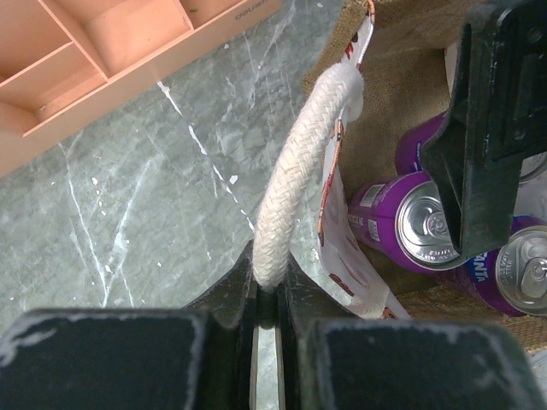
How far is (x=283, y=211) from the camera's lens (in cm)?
8.6

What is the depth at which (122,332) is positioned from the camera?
0.03 metres

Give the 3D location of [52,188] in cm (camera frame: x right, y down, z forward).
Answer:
(-20.5, -1.8, 30.8)

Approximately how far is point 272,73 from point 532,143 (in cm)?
23.7

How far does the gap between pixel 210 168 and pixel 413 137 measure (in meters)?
0.18

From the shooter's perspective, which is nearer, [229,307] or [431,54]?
[229,307]

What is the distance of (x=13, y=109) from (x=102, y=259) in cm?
14.4

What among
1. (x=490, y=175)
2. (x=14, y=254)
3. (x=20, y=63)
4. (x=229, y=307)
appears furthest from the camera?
(x=14, y=254)

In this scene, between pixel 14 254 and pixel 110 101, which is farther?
pixel 14 254

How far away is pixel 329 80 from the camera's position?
0.301 ft

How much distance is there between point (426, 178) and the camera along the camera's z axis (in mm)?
200

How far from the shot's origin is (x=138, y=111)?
306 millimetres

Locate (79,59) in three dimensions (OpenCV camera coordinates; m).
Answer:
(-0.154, -0.118, 0.264)

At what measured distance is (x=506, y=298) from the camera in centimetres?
19.7

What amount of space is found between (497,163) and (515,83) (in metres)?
0.03

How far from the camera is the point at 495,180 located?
0.398 ft

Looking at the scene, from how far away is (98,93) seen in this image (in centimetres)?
26.7

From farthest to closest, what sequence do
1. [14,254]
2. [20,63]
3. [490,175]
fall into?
[14,254] → [20,63] → [490,175]

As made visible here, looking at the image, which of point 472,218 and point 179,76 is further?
point 179,76

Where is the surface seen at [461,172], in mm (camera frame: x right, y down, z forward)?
(87, -16, 153)

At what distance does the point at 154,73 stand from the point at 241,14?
0.09 meters

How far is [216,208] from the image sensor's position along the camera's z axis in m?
0.31

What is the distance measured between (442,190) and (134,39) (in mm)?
267
